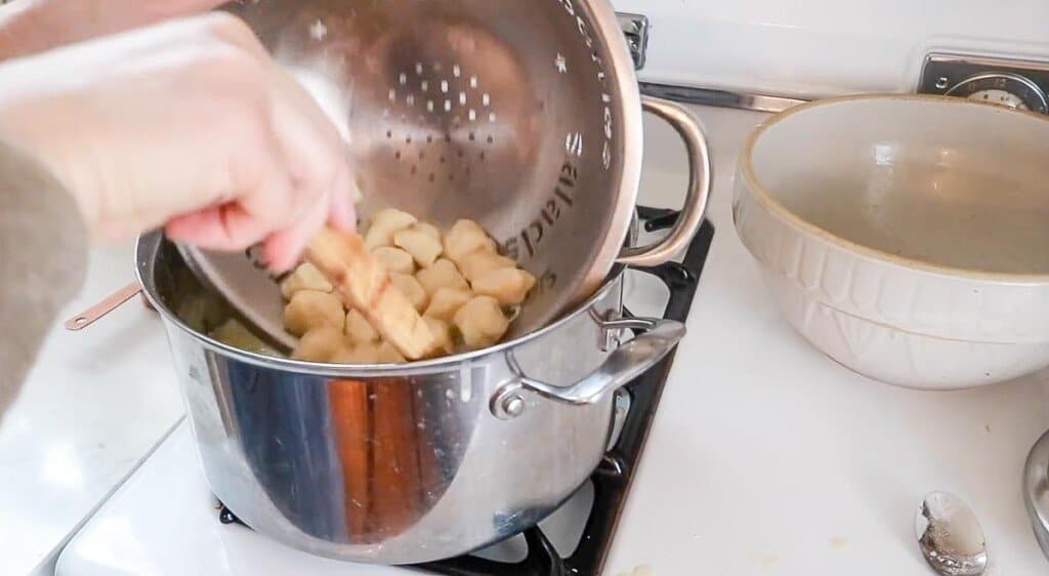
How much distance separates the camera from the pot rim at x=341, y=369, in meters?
The depth is 0.772 m.

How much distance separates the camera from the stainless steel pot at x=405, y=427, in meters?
The depth is 0.803 m.

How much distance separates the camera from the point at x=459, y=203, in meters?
The depth is 1.119 m.

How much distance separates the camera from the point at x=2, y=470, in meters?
The depth is 0.963 m.

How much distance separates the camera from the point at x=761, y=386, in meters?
The depth is 1.028 m.

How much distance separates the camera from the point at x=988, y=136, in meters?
The depth is 1.097 m.

